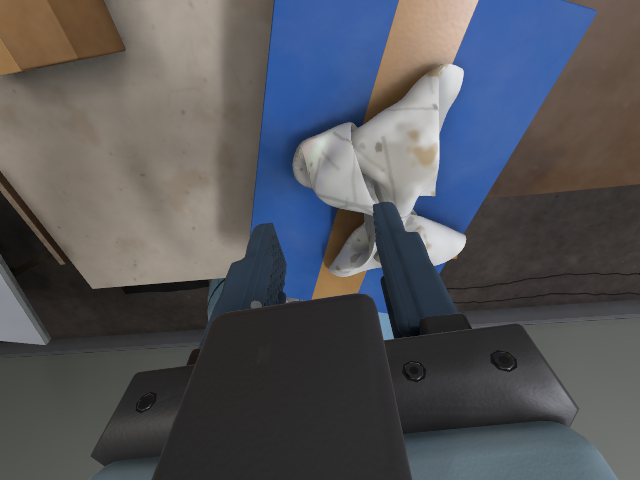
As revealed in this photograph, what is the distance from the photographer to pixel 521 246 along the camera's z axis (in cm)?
136.7

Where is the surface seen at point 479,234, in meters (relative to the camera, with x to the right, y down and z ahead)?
(0.691, -0.024, 1.332)

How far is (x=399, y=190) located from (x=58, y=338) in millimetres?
2362

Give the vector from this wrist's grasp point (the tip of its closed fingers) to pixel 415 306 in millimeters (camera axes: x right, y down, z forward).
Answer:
(25, 22, -68)

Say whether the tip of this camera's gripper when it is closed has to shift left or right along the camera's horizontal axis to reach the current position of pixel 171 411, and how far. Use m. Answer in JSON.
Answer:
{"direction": "left", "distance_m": 0.036}

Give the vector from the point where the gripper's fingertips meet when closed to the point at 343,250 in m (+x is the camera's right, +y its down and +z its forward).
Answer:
(0.018, 0.011, 0.118)

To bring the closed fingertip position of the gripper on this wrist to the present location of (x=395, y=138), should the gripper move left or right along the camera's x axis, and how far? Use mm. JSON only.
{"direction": "right", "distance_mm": 44}

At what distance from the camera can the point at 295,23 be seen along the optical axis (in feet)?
0.648

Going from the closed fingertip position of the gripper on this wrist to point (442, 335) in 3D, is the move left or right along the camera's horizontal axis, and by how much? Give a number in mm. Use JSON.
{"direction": "right", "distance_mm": 24}

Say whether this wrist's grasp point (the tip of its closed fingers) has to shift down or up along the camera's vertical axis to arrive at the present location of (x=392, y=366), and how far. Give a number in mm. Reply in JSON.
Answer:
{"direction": "down", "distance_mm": 29}

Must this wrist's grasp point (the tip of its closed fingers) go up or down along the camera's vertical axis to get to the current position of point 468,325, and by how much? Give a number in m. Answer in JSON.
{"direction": "down", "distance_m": 0.024}

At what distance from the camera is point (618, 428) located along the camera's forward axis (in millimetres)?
1136

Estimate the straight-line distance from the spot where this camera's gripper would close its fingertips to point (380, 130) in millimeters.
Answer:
87

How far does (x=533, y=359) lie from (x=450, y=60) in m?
0.211

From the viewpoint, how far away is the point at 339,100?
0.224 metres

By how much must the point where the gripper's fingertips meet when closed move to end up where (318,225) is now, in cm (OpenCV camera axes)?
(-0.5, -1.2, 13.0)

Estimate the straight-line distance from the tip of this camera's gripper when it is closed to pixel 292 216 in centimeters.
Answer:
13.0

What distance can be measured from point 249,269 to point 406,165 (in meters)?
0.123

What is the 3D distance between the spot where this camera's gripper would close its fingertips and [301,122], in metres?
0.117

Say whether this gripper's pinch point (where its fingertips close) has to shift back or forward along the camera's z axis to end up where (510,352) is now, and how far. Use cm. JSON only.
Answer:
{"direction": "back", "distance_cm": 9.5}
